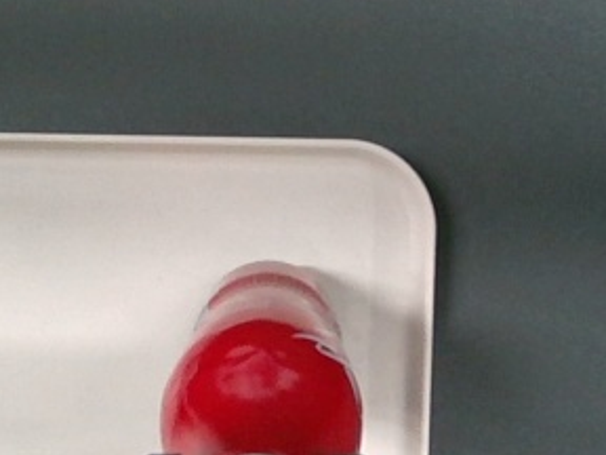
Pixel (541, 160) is 0.000 metres above the work surface.
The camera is 0.326 metres above the work surface.
